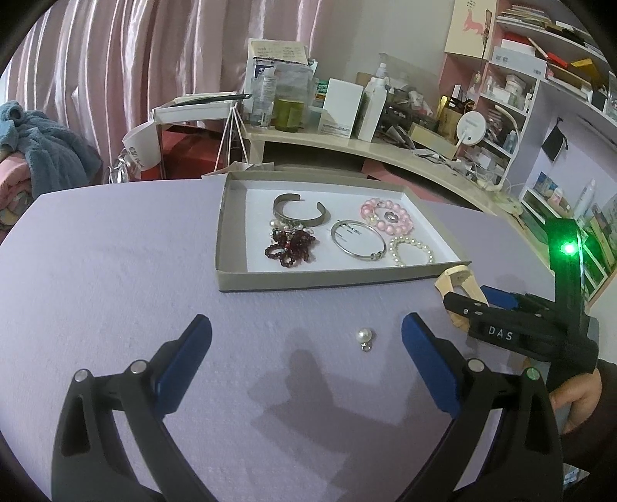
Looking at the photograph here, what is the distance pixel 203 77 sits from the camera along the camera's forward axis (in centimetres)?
63.7

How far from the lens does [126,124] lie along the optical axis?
0.638m

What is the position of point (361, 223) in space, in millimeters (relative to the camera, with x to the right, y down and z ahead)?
(71, -39, 304)

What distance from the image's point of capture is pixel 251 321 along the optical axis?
0.589 feet

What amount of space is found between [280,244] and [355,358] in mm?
132

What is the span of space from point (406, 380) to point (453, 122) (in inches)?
44.04

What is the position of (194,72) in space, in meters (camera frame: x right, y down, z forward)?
(-0.417, -0.664, 0.613)

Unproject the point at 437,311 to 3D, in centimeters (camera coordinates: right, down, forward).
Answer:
(13.7, 6.2, 21.9)

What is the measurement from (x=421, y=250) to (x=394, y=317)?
0.128m

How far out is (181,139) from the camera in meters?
0.569

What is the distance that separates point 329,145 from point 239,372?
614 millimetres

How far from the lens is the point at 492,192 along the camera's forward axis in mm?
677

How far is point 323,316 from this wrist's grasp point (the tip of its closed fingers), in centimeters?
6.9

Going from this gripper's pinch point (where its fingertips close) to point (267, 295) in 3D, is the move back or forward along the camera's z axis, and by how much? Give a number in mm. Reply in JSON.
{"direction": "forward", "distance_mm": 71}

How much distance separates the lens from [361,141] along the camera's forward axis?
2.350ft

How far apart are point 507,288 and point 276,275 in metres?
0.354

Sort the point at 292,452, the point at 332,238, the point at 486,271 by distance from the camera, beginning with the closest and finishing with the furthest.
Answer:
the point at 292,452 → the point at 332,238 → the point at 486,271

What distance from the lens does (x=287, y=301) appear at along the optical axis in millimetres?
201

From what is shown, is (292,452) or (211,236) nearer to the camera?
(292,452)

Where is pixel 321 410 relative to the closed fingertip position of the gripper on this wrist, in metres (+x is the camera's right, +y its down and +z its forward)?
(0.010, 0.073, 0.006)

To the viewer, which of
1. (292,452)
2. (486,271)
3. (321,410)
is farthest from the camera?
(486,271)

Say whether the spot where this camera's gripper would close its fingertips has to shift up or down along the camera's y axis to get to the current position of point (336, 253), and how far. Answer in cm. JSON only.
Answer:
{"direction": "up", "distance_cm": 3.4}

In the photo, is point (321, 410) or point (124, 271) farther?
point (124, 271)

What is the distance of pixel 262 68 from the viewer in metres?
0.556

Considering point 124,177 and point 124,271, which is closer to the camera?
point 124,271

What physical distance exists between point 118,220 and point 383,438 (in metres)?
0.359

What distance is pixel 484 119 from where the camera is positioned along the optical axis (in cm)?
65.1
